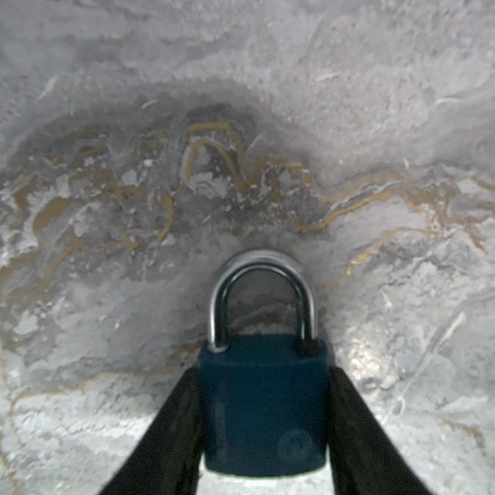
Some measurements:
Prompt: How far is the steel shackle at (254, 259) from me, looking through this camera (inches)?
Response: 3.4 inches.

Prompt: How far is the small dark padlock at (262, 374) from me, looking through this camera (inches)?
Response: 3.2 inches.

Prompt: Width across the small dark padlock at (262, 374), please. (Unit: inches)
Response: 1.4 inches.

Prompt: Calculate the distance from the small dark padlock at (262, 374) to the steel shackle at (254, 259). (Unit: inches)
Response: 1.2 inches.

